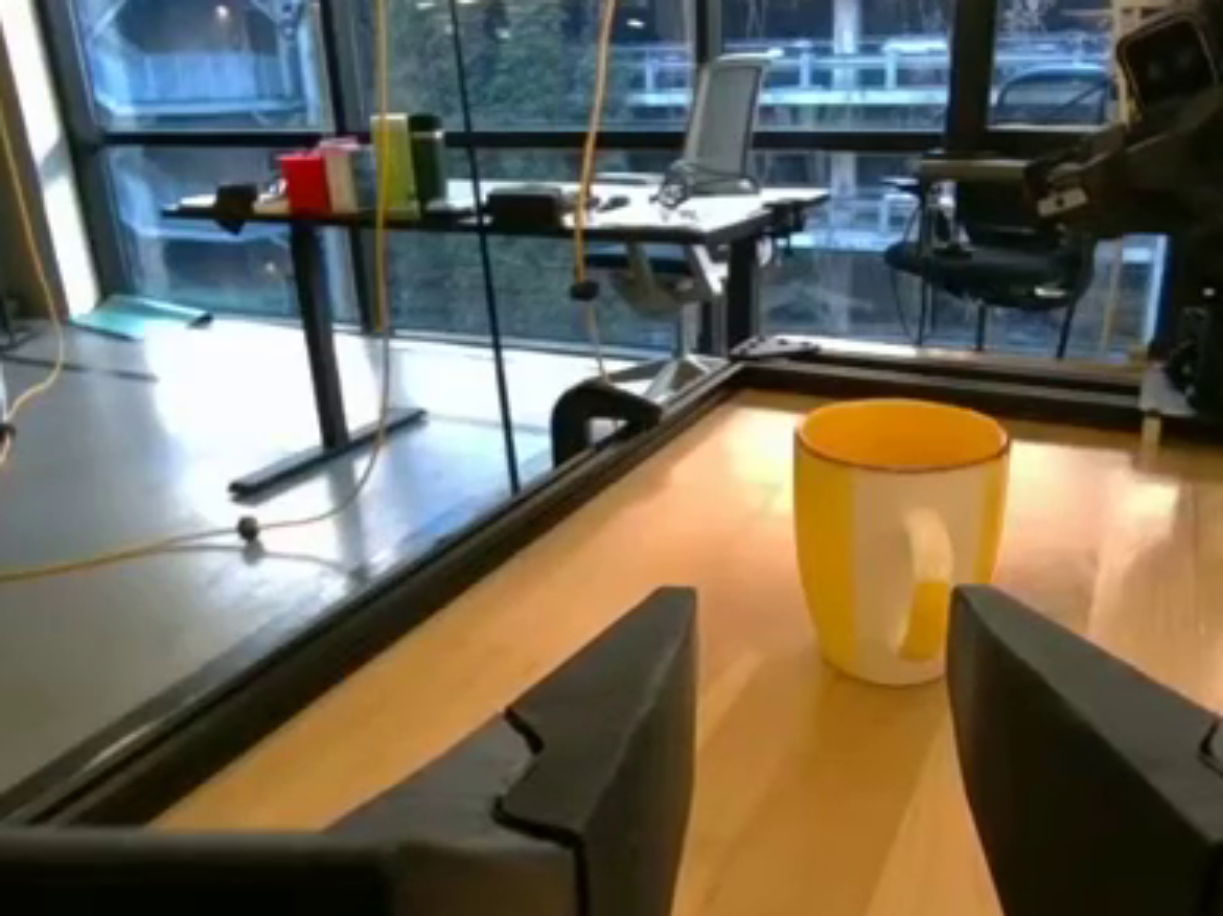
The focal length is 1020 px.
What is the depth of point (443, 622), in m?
0.48
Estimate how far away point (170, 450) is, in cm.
318.0
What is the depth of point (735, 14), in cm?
311.7
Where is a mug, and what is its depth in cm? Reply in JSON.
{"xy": [895, 550], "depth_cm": 38.4}
